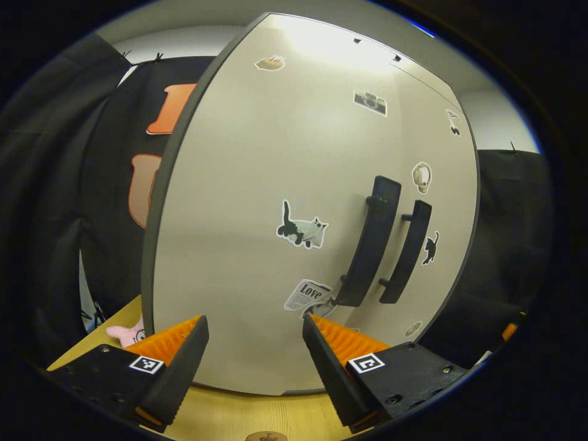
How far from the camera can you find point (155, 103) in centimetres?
52.4

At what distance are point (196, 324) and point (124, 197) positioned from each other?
723 millimetres

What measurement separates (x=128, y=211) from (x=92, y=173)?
24.6cm

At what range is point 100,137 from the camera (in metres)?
0.41

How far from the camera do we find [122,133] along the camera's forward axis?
487mm

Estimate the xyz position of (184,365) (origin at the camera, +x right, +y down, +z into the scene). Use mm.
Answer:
(-54, 91, 65)

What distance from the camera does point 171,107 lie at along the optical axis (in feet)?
1.81

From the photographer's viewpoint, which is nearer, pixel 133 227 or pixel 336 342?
pixel 336 342

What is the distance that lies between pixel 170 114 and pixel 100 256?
2.367 ft

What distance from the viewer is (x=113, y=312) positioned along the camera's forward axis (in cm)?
50.6

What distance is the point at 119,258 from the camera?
54.9 centimetres

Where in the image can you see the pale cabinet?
(244,201)

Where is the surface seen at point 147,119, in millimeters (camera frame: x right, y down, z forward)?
(-553, -474, 520)

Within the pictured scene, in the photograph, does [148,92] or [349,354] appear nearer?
[349,354]

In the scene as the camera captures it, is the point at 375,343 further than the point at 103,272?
No

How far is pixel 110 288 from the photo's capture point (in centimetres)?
51.2

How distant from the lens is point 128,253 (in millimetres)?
559

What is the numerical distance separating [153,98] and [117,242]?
72.5 cm
